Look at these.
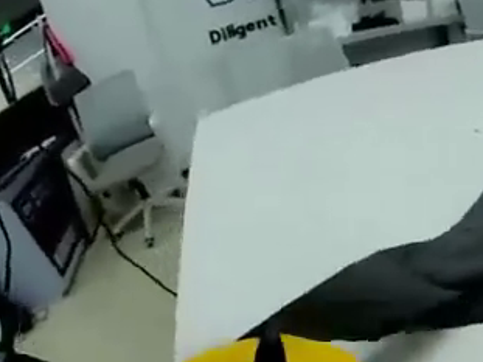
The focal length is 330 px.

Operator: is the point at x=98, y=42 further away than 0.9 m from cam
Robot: Yep
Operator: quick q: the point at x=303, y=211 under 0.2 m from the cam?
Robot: Nope
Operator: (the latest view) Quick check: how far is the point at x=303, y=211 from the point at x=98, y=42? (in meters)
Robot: ~2.204 m
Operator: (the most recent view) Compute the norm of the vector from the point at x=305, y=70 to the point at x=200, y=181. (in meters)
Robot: ~0.658 m
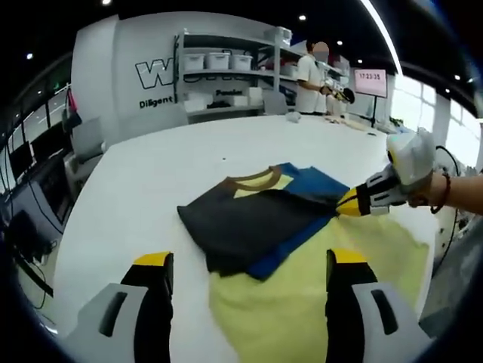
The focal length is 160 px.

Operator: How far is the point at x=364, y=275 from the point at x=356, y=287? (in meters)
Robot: ~0.014 m
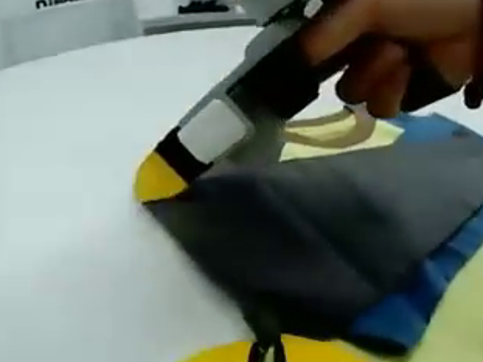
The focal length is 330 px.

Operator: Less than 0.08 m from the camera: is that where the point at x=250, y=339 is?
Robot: Nope
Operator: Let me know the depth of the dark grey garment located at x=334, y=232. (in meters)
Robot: ~0.167 m
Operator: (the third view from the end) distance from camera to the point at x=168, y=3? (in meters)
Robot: ~2.204 m
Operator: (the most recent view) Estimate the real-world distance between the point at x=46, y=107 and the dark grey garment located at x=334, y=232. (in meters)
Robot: ~0.383 m
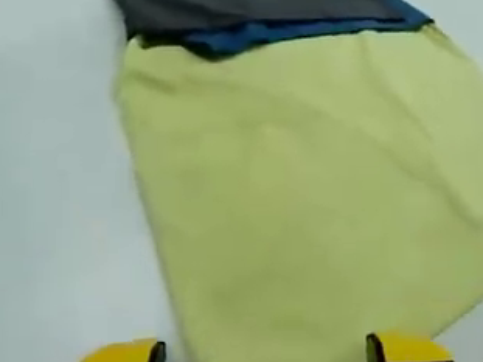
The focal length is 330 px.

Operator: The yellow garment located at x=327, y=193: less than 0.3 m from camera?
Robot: Yep
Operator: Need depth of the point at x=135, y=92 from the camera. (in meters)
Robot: ~0.196 m
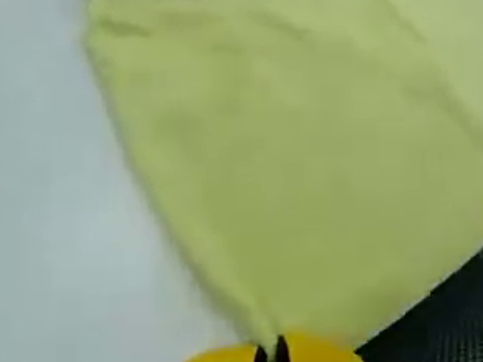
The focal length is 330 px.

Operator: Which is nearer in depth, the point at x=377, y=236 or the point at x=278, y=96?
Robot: The point at x=377, y=236
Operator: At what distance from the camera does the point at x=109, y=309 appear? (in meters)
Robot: ~0.121 m
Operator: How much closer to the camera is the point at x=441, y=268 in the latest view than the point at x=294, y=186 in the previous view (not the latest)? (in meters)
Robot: 0.041 m
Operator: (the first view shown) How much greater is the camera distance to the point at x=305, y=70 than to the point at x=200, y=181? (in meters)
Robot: ~0.464 m
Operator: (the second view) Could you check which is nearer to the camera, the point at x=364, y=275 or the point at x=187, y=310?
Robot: The point at x=364, y=275
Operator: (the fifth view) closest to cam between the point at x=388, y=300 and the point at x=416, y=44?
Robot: The point at x=388, y=300
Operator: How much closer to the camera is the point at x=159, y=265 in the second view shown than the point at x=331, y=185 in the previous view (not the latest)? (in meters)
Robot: 0.094 m
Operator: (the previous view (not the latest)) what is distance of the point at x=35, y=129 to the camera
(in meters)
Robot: ~0.177 m
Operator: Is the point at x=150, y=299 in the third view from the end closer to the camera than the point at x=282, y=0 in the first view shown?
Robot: Yep
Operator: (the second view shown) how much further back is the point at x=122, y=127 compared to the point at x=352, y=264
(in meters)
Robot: ~0.670 m
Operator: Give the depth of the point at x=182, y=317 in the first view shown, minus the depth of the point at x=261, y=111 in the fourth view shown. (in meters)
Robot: 0.121 m
